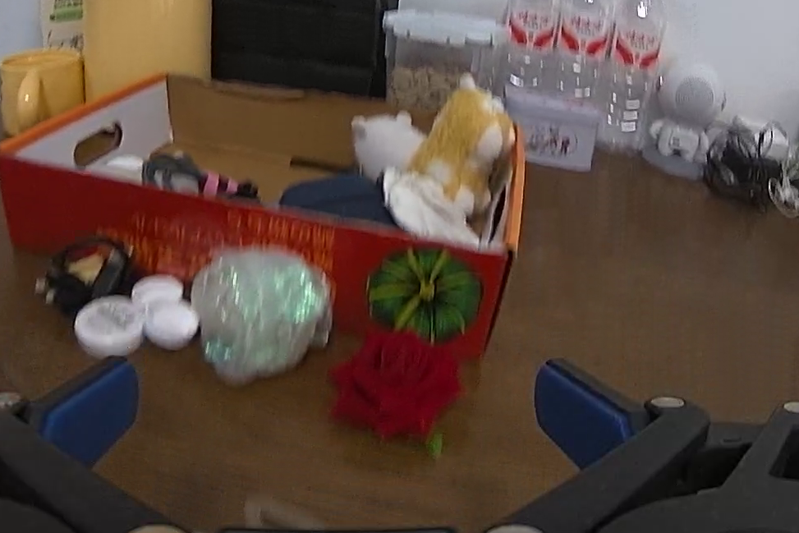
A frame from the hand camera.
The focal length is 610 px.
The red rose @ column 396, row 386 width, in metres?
0.058 metres, roughly.

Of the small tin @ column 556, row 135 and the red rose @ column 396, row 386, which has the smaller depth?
The red rose, I think.

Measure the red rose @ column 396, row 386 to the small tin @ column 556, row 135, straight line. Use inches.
16.9 inches or so.

